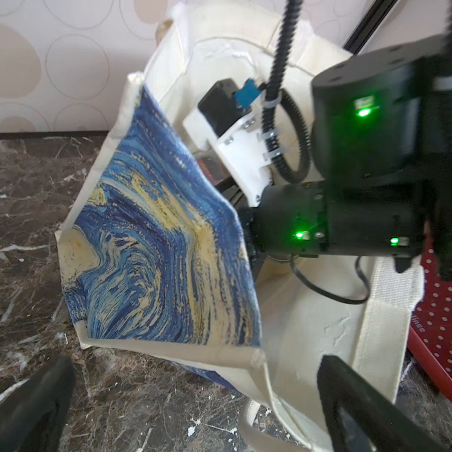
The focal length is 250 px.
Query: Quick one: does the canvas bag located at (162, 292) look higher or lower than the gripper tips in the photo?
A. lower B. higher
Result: B
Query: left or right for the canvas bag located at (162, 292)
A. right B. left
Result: B
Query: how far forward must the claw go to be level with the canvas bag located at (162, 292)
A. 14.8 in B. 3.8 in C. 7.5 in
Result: B
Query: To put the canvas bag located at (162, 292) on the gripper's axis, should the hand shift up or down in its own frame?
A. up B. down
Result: B
